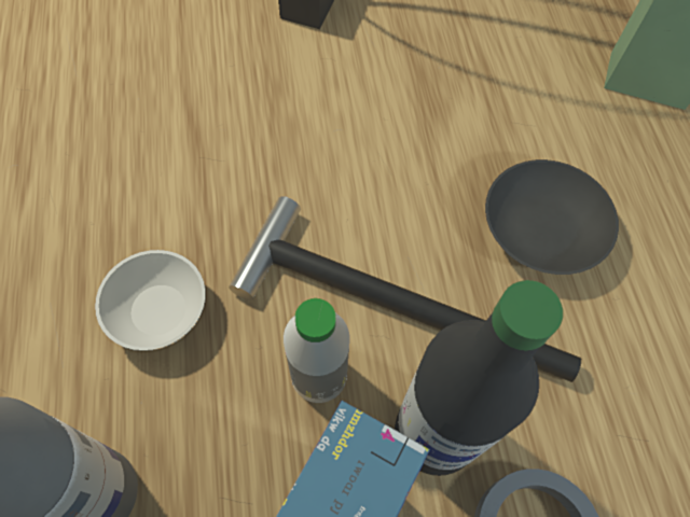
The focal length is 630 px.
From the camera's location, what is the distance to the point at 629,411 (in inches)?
22.75

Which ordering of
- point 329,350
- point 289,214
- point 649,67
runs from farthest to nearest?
point 649,67 > point 289,214 > point 329,350

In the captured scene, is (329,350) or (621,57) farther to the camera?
(621,57)

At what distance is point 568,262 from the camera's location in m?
0.634

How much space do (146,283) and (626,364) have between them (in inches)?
18.62

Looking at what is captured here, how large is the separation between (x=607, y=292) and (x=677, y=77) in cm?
27.0

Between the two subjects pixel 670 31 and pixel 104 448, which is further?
pixel 670 31

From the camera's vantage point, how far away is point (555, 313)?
0.296 metres

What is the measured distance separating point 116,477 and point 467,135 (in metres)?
0.500

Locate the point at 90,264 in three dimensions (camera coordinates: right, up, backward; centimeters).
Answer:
(-25.8, -0.6, -63.4)

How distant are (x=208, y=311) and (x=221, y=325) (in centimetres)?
2.0

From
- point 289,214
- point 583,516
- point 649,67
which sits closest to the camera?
point 583,516

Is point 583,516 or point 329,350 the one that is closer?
point 329,350

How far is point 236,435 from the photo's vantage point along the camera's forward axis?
1.842ft

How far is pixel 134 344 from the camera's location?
0.575m

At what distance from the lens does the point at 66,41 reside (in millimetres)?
766

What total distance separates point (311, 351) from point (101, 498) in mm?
187

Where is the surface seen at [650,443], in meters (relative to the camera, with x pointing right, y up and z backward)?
(0.277, -0.167, -0.566)

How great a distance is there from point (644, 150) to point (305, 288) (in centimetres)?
41.8

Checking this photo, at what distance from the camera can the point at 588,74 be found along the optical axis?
759 millimetres

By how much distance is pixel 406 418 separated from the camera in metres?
0.478

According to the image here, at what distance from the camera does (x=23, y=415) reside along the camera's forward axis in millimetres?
371

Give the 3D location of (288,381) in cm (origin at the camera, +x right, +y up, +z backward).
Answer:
(-5.3, -11.5, -58.4)
